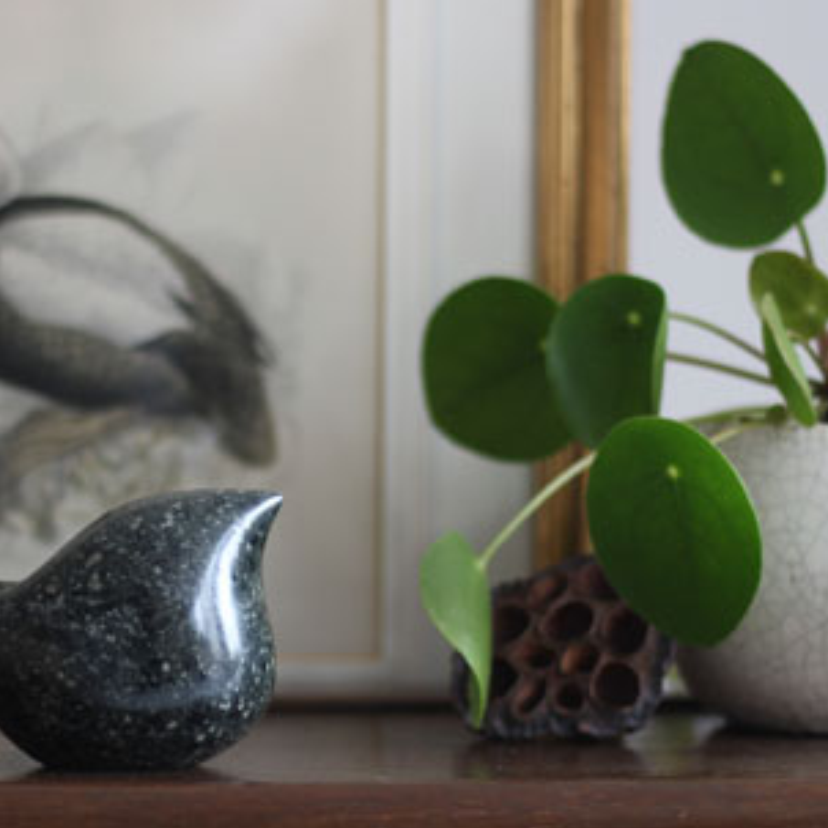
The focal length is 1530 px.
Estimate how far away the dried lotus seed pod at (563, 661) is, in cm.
63.5
